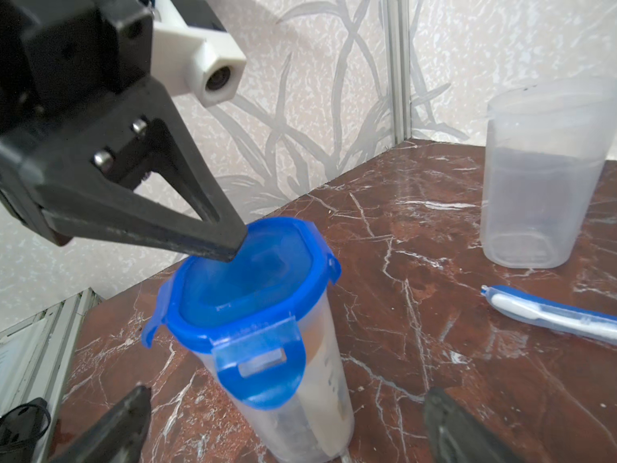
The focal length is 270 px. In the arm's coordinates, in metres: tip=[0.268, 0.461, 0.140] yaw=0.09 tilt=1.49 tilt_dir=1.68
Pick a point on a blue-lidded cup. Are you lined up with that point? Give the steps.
Blue-lidded cup: at (262, 334)
Going straight down, the gripper lands at: (289, 405)
Error right in the picture ≈ -0.006 m
Error up in the picture ≈ 0.016 m
Picture right, in the arm's axes = (cos(yaw), sin(yaw)) = (cos(0.09), sin(0.09)) = (0.996, 0.090)
Picture up, in the arm's axes = (-sin(yaw), cos(yaw)) = (-0.090, 0.996)
Move = error right × picture right + error up × picture up = -0.006 × (0.996, 0.090) + 0.016 × (-0.090, 0.996) = (-0.007, 0.015) m
Target = tip + move = (0.268, 0.461) + (-0.007, 0.015) = (0.261, 0.476) m
Distance to move = √((-0.007)² + 0.015²) = 0.017 m
Lined up (within 0.02 m)? 0.017 < 0.02, so yes
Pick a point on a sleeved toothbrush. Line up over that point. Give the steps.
Sleeved toothbrush: at (575, 326)
Going straight down, the gripper lands at: (289, 405)
Error right in the picture ≈ 0.185 m
Error up in the picture ≈ 0.086 m
Picture right, in the arm's axes = (cos(yaw), sin(yaw)) = (cos(0.09), sin(0.09)) = (0.996, 0.090)
Picture up, in the arm's axes = (-sin(yaw), cos(yaw)) = (-0.090, 0.996)
Move = error right × picture right + error up × picture up = 0.185 × (0.996, 0.090) + 0.086 × (-0.090, 0.996) = (0.177, 0.102) m
Target = tip + move = (0.268, 0.461) + (0.177, 0.102) = (0.445, 0.563) m
Distance to move = √(0.177² + 0.102²) = 0.204 m
Lined up to begin with (within 0.02 m)? 0.204 ≥ 0.02, so no
